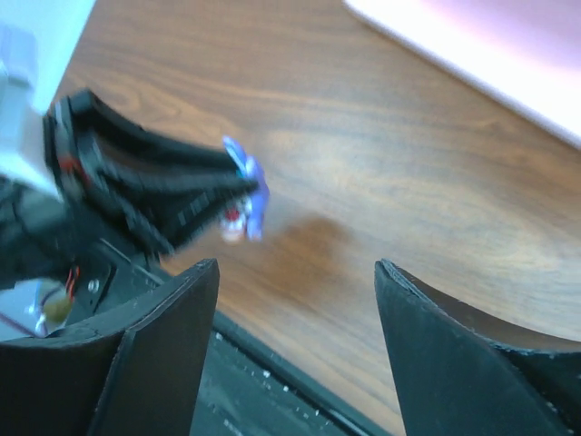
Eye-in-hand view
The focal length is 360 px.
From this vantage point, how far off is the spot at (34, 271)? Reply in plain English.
Estimated at 227 millimeters.
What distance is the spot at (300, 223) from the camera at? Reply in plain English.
The depth is 346 millimeters.
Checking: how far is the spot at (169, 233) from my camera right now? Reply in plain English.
Roughly 243 millimeters from the viewpoint.
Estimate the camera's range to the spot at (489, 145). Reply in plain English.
Depth: 278 millimeters.
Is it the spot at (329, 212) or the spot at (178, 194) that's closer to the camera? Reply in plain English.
The spot at (178, 194) is nearer the lens.
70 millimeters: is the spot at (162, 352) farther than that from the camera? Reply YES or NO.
YES
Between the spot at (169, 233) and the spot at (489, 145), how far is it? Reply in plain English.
251 millimeters or so.
